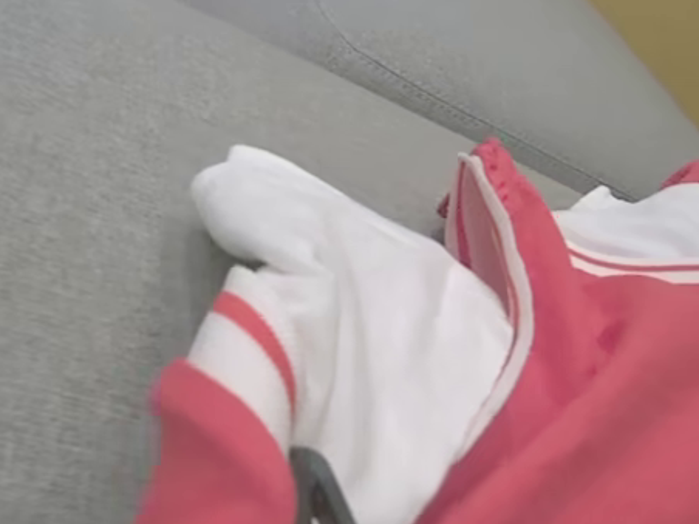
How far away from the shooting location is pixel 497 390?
0.528 feet

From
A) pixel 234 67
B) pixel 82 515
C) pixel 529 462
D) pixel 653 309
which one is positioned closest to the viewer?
pixel 82 515

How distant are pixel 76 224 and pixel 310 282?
68 mm

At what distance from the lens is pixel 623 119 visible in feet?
2.40

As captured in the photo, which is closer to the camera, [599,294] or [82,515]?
[82,515]

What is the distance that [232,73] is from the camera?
0.988ft

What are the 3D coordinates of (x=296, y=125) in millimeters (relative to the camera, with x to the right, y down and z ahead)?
(-20, -49, 290)

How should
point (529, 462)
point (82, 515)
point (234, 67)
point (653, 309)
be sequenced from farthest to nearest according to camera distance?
point (234, 67) > point (653, 309) > point (529, 462) > point (82, 515)

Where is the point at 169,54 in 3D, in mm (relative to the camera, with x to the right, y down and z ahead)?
(-66, -74, 286)

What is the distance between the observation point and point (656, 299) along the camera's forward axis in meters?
0.23

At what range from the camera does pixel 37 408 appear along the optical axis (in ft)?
0.45

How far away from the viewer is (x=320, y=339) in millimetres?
135

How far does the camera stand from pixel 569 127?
658 millimetres

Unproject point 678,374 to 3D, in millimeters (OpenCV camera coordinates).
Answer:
(83, 29, 201)

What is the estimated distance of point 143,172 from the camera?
8.35 inches

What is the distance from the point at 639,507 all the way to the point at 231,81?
8.11 inches

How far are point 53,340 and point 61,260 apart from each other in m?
0.03

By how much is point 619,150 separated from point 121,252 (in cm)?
57.8

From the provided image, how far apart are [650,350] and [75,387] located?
0.14 m

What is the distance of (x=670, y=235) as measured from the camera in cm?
30.2

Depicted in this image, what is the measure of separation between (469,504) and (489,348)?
45 millimetres

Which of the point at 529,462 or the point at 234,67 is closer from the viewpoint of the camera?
the point at 529,462
